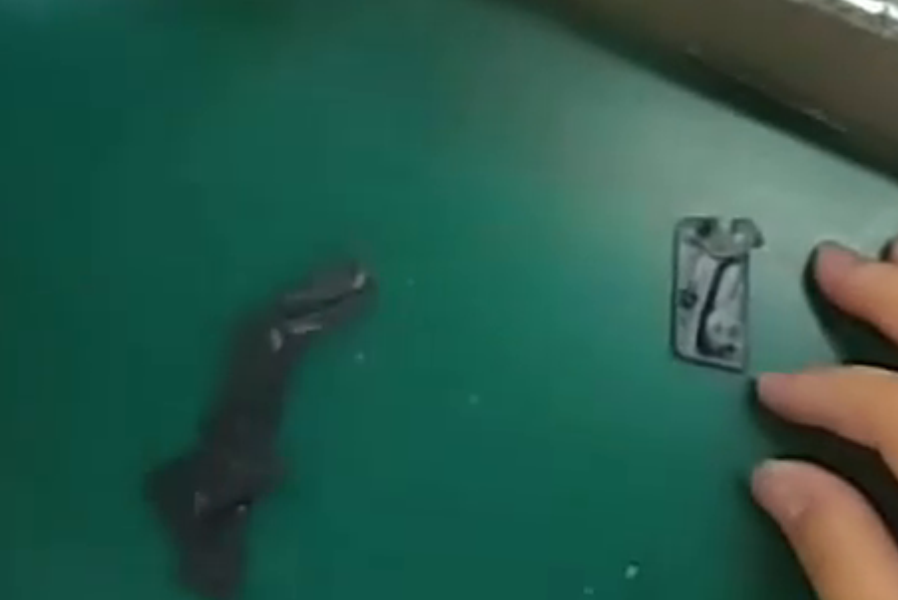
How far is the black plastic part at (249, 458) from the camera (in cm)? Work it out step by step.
Edges: (349, 261), (201, 599)
Real size ≈ 9.0 cm
Size in the image = √((349 - 201)² + (599 - 261)²) = 369 px
Focal length ≈ 1390 px
Depth = focal length · real size / size in the image = 1390 · 9.0 / 369 = 33.9 cm
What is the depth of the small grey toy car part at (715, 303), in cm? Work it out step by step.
Edges: (720, 217), (703, 366)
Real size ≈ 3.5 cm
Size in the image = √((720 - 703)² + (366 - 217)²) = 150 px
Depth = focal length · real size / size in the image = 1390 · 3.5 / 150 = 32.4 cm
